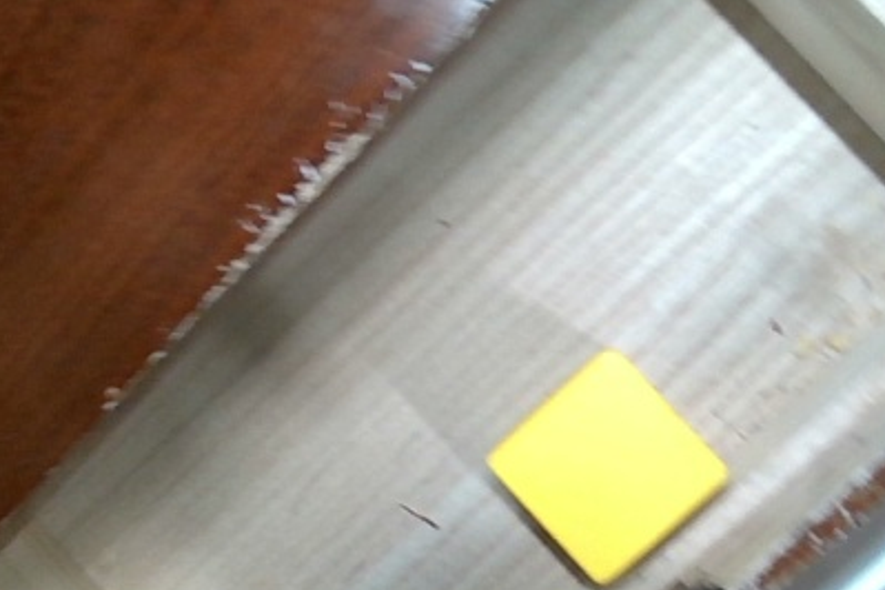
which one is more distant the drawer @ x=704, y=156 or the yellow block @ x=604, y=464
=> The drawer, by depth.
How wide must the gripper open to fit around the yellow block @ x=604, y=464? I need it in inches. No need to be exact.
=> Close to 2 in.
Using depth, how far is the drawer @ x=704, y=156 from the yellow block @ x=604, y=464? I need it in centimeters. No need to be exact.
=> Straight line: 11 cm.
